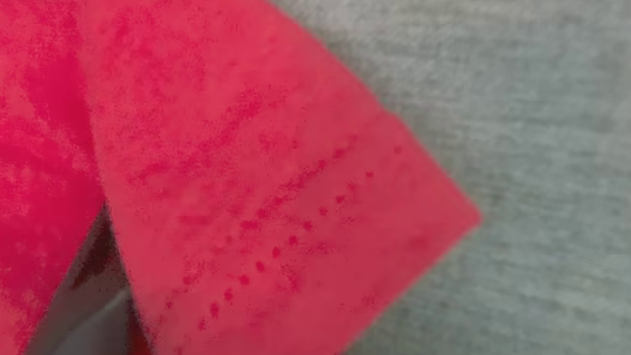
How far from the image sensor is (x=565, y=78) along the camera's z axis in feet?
0.245

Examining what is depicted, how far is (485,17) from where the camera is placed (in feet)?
0.243

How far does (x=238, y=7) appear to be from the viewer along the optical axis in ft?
0.254

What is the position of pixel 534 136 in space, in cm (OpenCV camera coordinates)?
(2.5, -0.5, 7.7)

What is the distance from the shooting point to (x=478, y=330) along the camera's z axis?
8.6 centimetres

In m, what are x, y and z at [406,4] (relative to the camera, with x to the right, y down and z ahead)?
(0.011, -0.021, 0.075)

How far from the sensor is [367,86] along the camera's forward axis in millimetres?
79

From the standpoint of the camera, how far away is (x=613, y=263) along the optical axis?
0.262ft

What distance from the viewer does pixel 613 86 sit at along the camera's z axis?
0.244 ft

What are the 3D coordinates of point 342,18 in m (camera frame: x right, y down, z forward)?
(0.003, -0.020, 0.077)

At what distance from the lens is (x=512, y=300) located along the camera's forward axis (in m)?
0.083

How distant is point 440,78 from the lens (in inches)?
3.02
